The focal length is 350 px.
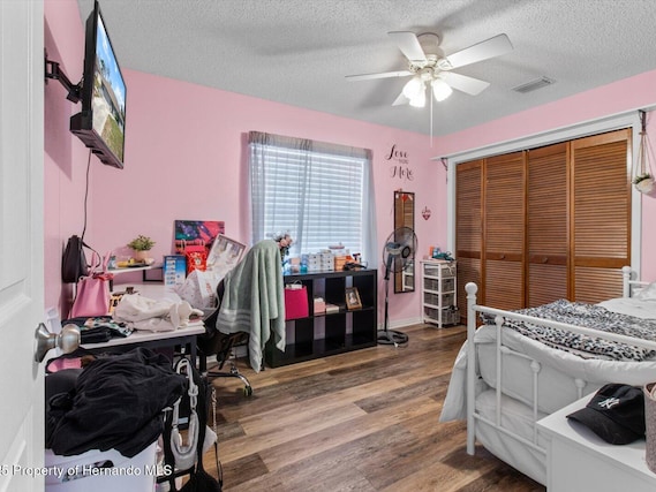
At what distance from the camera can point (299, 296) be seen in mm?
3274

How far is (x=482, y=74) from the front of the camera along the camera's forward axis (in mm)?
2892

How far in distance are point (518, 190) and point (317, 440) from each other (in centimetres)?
330

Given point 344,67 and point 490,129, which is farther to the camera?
point 490,129

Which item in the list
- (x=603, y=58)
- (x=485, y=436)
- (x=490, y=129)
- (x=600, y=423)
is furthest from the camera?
(x=490, y=129)

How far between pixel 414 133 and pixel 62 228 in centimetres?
389

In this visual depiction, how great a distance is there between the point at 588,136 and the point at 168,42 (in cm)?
366

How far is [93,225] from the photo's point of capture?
2.71 m

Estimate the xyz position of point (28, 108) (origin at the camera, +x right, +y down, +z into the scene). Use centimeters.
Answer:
(-49, -22, 58)

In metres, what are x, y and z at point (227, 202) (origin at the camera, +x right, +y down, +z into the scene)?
(-0.93, -0.41, 3.28)

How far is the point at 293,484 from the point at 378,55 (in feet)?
9.01

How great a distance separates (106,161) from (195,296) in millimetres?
1020

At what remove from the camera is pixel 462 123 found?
411 cm

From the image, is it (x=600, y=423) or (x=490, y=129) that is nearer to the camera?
(x=600, y=423)

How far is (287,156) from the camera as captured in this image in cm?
353

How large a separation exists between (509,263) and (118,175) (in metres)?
3.93

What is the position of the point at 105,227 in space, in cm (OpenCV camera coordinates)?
(-173, -14, 277)

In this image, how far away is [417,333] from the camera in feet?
13.4

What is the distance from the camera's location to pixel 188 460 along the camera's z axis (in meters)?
1.21

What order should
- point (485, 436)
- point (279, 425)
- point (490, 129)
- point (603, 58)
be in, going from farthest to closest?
point (490, 129), point (603, 58), point (279, 425), point (485, 436)

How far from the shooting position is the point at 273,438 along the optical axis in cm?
201

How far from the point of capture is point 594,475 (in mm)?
1023

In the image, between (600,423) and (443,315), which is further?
(443,315)
